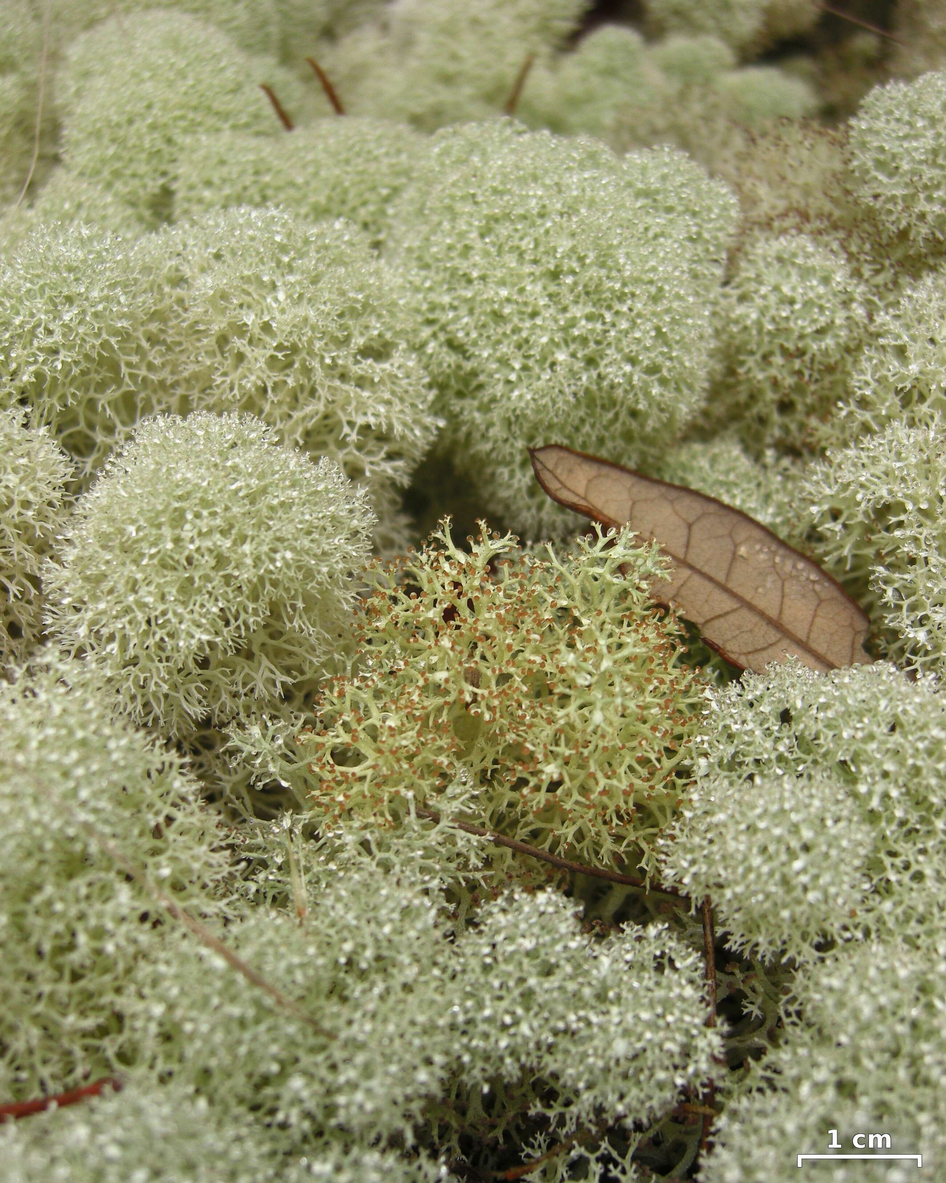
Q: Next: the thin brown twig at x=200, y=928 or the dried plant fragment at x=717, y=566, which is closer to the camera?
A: The thin brown twig
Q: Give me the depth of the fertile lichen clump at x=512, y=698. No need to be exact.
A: 10 centimetres
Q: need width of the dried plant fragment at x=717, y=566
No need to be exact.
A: 1 centimetre
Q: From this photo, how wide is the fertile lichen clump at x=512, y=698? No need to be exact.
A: 3 centimetres
